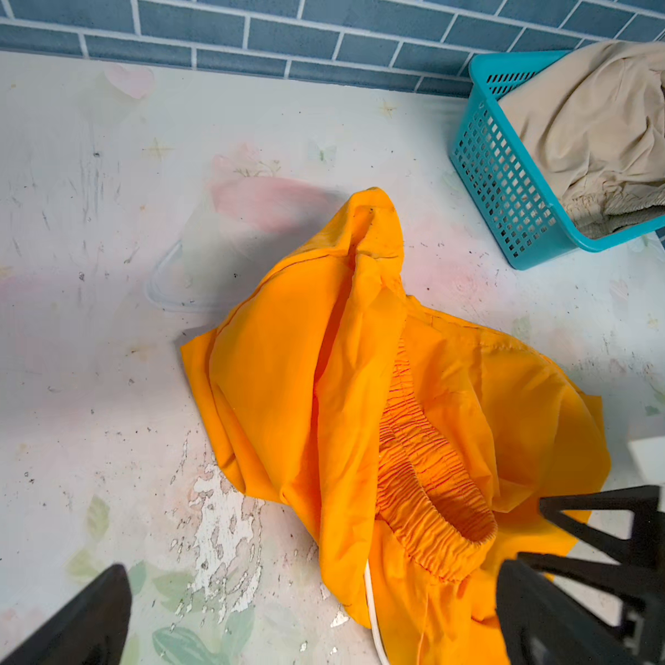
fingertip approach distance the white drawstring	4.4 inches
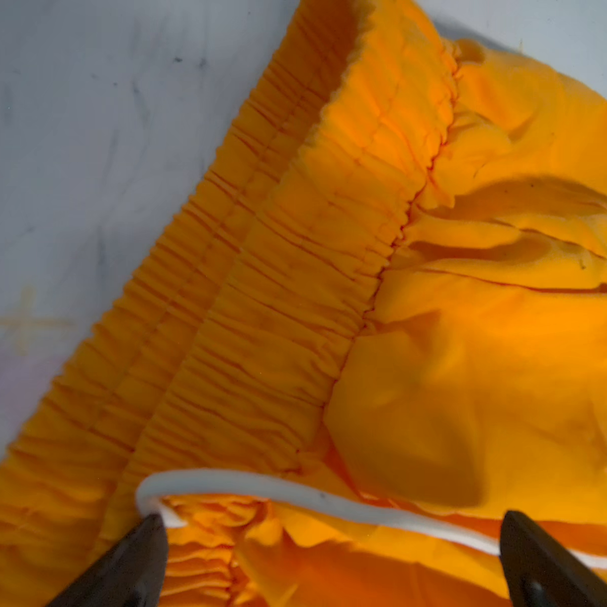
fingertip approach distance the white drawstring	0.3 inches
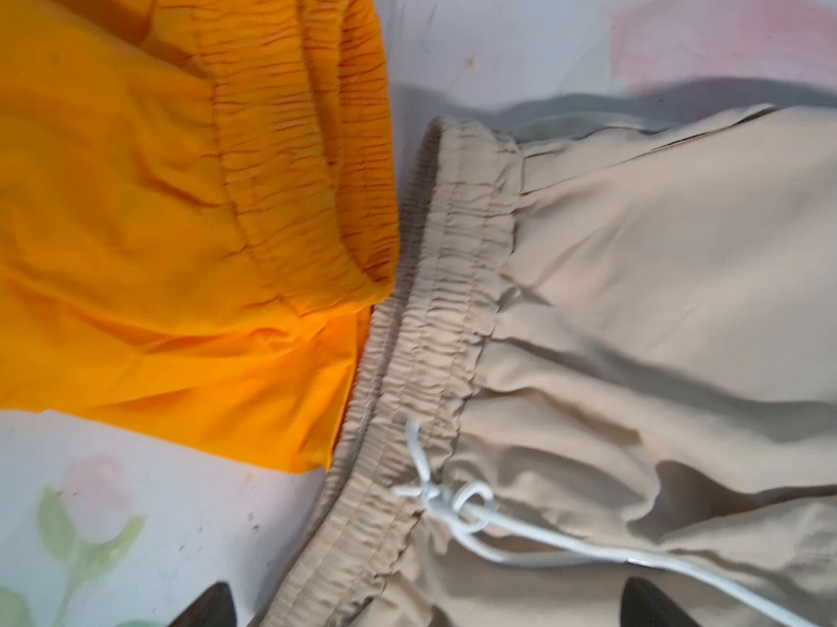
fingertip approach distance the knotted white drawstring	3.6 inches
